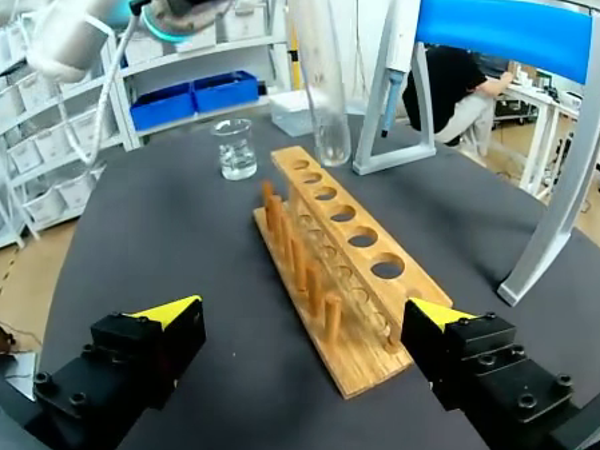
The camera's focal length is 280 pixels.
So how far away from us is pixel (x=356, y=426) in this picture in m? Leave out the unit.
0.159
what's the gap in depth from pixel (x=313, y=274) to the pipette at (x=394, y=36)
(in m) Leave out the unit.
0.072
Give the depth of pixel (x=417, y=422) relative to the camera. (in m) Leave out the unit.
0.152
